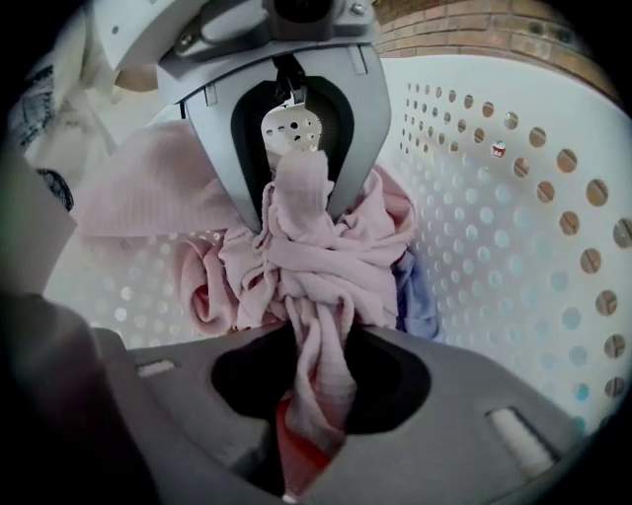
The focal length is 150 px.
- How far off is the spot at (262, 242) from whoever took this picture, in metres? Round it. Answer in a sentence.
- Relative to the camera, the spot at (262, 242) sits at a depth of 0.11 m.
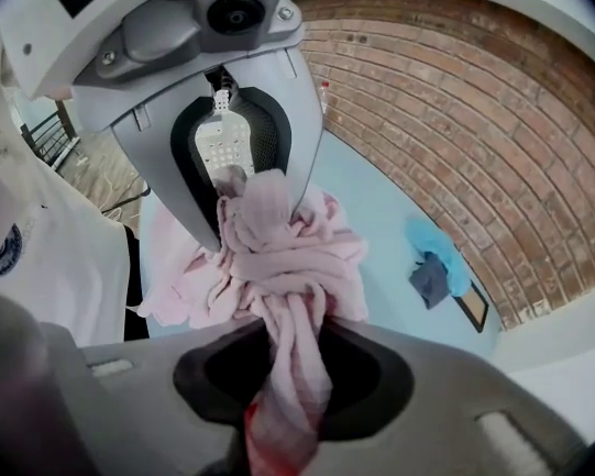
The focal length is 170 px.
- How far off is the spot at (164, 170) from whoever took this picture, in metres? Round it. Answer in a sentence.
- Relative to the camera, the spot at (164, 170) sits at a depth of 0.07 m.
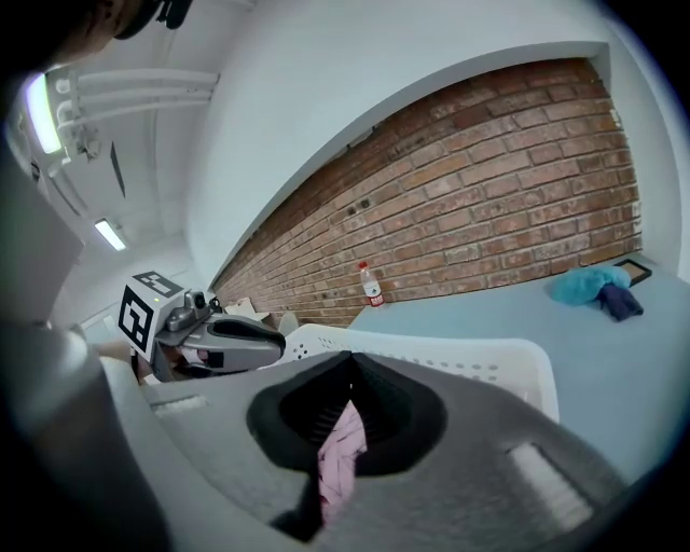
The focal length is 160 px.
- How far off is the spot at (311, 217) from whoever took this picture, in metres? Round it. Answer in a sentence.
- Relative to the camera, the spot at (311, 217) sits at a depth of 0.80 m.
